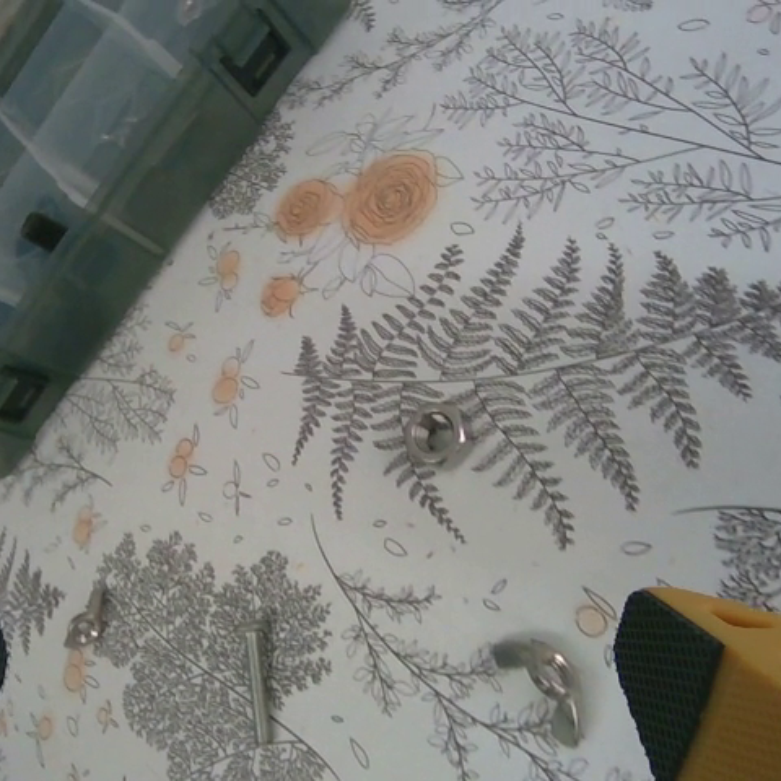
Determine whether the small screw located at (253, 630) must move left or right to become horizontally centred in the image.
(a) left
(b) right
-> b
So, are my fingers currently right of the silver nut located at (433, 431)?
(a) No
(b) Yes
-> a
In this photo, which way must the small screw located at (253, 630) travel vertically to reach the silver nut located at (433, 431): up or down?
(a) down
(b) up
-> b
